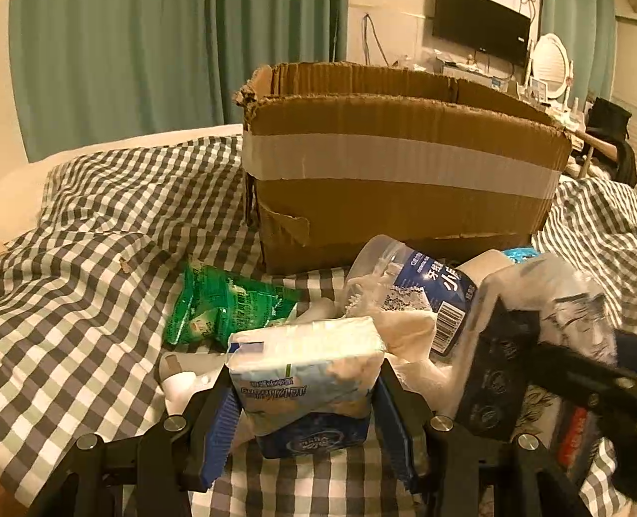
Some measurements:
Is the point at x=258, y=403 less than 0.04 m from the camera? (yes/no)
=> no
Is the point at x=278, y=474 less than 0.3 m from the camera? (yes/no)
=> yes
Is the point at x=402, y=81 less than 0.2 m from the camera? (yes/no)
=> no
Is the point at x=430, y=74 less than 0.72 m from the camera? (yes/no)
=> yes
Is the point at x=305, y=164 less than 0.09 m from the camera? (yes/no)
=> no
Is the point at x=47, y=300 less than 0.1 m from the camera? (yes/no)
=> no
